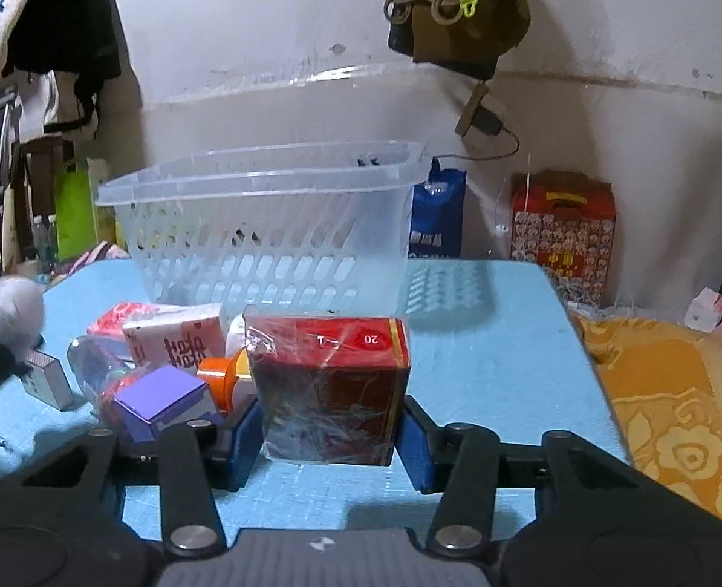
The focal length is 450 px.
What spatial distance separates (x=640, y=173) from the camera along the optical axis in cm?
91.9

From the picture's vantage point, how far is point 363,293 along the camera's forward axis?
34.5 cm

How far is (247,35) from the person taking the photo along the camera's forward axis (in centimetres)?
100.2

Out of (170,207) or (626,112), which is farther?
(626,112)

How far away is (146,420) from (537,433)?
8.12 inches

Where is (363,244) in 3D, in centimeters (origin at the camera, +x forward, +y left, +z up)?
(32.3, -0.2, 3.5)

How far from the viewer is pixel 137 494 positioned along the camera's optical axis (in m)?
0.196

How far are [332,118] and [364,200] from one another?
0.837 metres

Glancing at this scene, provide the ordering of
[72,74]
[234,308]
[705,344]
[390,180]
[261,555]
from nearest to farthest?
[261,555], [390,180], [234,308], [705,344], [72,74]

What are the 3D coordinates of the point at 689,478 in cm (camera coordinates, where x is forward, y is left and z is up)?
(41.5, -41.3, -22.6)

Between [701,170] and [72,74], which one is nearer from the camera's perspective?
[701,170]

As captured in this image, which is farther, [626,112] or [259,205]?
[626,112]

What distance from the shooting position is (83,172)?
1051 mm

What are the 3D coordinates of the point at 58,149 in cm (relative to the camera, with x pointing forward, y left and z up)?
(120.8, 100.6, 49.2)

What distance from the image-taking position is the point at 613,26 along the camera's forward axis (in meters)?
0.793

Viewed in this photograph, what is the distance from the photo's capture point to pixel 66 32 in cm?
87.0

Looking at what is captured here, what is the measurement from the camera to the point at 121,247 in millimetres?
1144

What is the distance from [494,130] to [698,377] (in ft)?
2.215

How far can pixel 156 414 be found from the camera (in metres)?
0.181

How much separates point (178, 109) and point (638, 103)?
1205mm

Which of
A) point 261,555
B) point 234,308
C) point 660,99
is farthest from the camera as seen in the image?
point 660,99

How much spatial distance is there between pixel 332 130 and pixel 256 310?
2.671 ft

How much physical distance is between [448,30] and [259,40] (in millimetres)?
540
